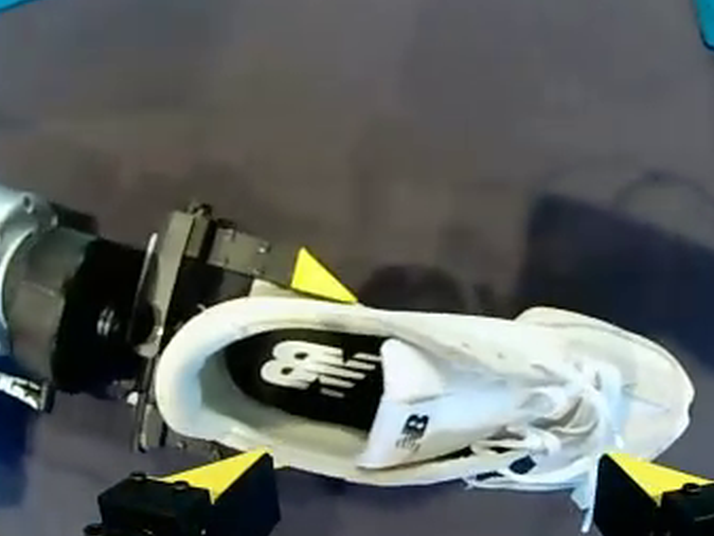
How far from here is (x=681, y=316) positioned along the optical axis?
0.849 ft

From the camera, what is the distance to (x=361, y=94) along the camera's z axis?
27.8cm

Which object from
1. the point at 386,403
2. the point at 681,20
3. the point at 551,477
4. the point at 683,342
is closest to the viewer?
the point at 386,403

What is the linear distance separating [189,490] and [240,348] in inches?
5.43

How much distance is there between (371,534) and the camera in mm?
253

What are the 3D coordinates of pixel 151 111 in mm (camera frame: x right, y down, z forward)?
(-151, -112, 282)

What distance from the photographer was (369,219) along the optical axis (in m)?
0.270

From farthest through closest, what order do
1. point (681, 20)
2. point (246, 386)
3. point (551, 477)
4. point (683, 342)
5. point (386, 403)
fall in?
point (681, 20)
point (683, 342)
point (246, 386)
point (551, 477)
point (386, 403)

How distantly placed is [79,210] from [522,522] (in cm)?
37.9

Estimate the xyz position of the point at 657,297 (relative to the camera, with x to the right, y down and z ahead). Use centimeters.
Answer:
(20.9, 1.9, 26.1)

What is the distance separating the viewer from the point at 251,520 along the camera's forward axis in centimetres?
10.3

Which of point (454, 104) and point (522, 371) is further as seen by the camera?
point (454, 104)

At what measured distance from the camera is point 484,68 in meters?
0.278

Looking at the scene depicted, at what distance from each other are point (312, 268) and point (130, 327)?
99 millimetres

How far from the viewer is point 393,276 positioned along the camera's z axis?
0.876 ft

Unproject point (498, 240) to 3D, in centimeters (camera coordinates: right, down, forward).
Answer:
(8.8, -1.8, 26.7)

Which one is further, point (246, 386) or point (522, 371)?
point (246, 386)

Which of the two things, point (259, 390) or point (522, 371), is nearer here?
point (522, 371)

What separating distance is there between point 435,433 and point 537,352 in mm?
53

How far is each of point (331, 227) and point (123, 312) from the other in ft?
0.434

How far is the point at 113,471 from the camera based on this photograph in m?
0.261

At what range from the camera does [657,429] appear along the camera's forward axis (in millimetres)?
196

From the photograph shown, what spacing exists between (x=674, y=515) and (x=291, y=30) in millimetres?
331
